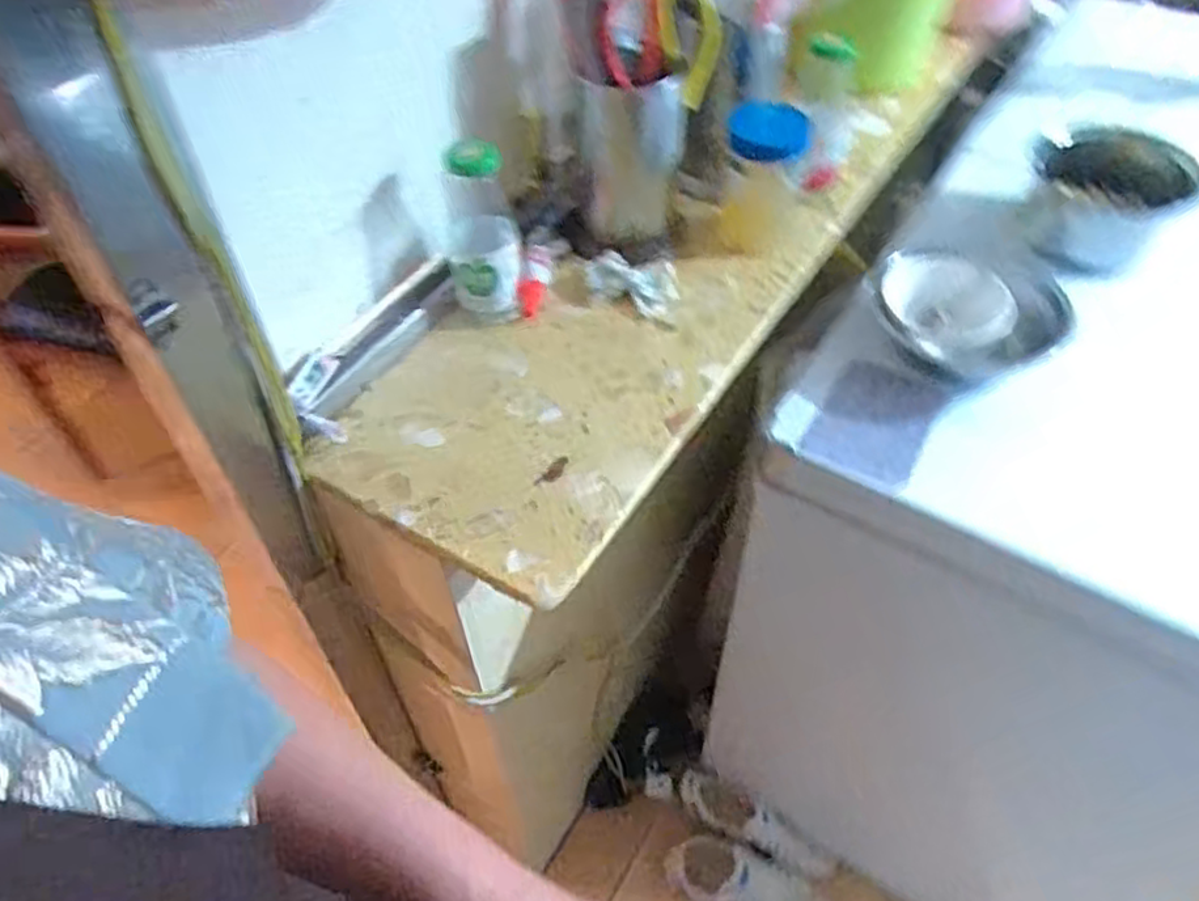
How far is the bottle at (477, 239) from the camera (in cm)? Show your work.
Opposite edges: (480, 139), (487, 318)
True span: about 15.5 cm
Span in the image = sqrt((487 - 480)^2 + (318 - 139)^2) = 179 px
Focal length: about 860 px
Depth = focal length * true span / span in the image = 860 * 15.5 / 179 = 74.5 cm
